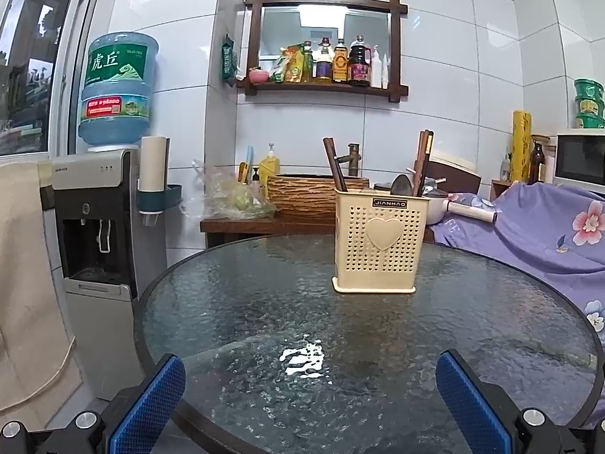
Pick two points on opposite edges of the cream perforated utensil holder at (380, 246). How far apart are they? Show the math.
Physical size ≈ 13.7 cm
Edges: (335, 240), (422, 244)
Size in the image = √((422 − 335)² + (244 − 240)²) = 87 px
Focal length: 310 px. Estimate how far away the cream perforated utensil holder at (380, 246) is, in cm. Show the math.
Distance = focal length × physical size / size in the image = 310 × 13.7 / 87 = 48.8 cm
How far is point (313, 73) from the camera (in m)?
1.203
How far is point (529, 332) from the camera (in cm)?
36.3
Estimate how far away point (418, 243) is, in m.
0.470
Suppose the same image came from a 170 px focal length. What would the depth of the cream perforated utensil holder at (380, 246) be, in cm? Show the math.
Distance = focal length × physical size / size in the image = 170 × 13.7 / 87 = 26.8 cm
